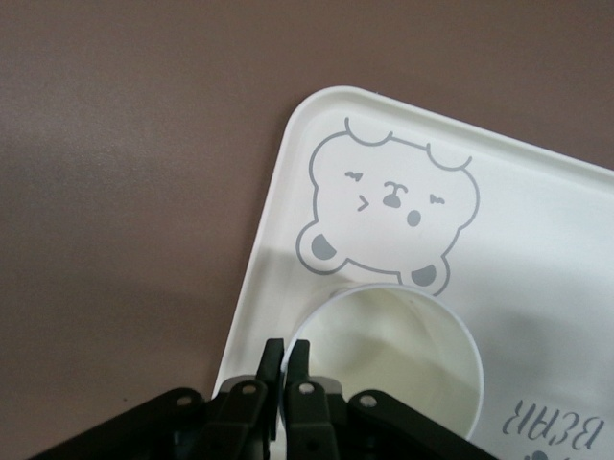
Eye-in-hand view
How far is the tray seen at (537, 249) from the point at (136, 350)?
Answer: 0.247 meters
Of the point at (162, 351) and the point at (474, 400), which sits deeper in the scene?
Answer: the point at (162, 351)
Is the point at (102, 19) less than 0.09 meters away from where the picture was taken? Yes or no?
Answer: no
Please verify whether the lens is less than 0.12 meters from the tray seen at (537, 249). Yes or no?
Answer: no
Tell me the distance between the camera and the point at (67, 416).
Answer: 0.212 meters
If you measured straight from the point at (102, 19) to the point at (474, 400) with a ruler, what would you get?
Answer: 0.262 meters
How far away from the viewer does the point at (136, 350) sit?
Answer: 0.213 meters
